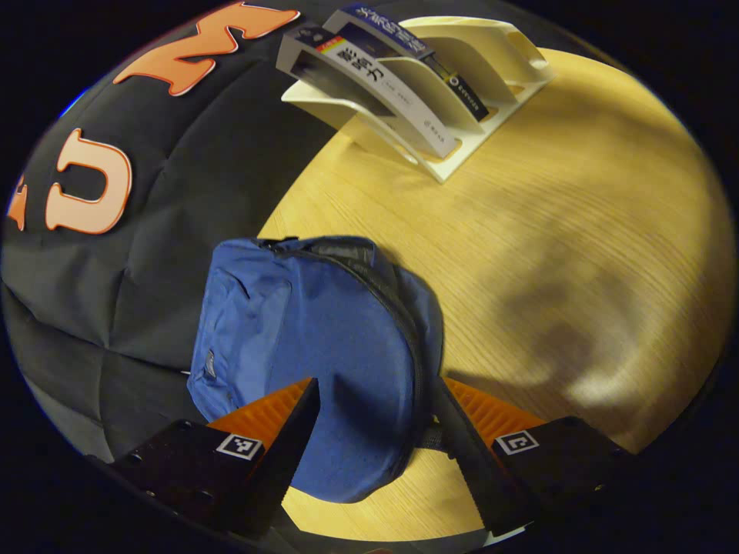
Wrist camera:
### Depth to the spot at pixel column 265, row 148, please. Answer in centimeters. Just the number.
48

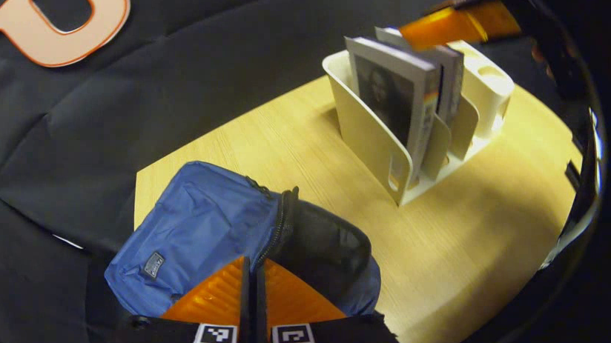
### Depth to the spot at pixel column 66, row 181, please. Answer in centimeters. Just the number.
39

